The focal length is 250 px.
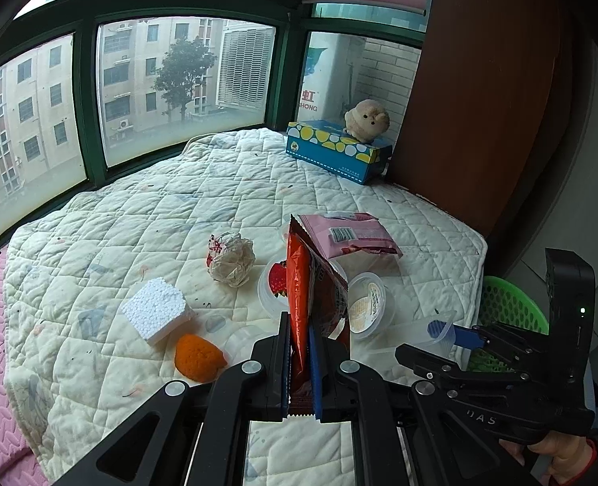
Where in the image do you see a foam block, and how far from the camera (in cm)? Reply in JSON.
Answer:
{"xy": [157, 308], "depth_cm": 20.5}

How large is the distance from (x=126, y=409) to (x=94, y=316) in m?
0.122

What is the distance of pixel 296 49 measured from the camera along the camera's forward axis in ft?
2.095

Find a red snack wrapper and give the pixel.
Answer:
(314, 302)

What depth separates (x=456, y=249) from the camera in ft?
1.293

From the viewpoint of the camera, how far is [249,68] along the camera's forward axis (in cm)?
62.4

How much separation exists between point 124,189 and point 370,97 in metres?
1.182

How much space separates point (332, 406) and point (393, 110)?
4.340 ft

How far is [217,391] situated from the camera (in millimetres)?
62

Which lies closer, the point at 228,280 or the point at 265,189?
the point at 228,280

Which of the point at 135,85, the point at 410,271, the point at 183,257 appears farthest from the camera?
the point at 135,85

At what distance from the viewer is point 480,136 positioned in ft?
1.245

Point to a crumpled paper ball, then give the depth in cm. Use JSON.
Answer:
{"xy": [231, 262], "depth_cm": 24.8}

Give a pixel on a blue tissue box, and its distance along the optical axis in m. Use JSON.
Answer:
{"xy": [336, 151], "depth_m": 0.508}

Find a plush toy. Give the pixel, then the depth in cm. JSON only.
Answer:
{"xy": [366, 119], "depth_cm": 44.3}

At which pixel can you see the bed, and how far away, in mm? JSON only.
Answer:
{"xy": [257, 195], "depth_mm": 435}

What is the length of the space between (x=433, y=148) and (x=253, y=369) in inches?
22.35

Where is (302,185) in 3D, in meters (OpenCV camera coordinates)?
(0.007, -0.115, 0.482)

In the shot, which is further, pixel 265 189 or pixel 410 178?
pixel 410 178

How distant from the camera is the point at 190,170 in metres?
0.491

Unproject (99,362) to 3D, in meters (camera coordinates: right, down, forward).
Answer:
(-0.204, 0.117, 0.166)

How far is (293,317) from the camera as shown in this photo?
10.8cm

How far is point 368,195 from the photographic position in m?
0.494
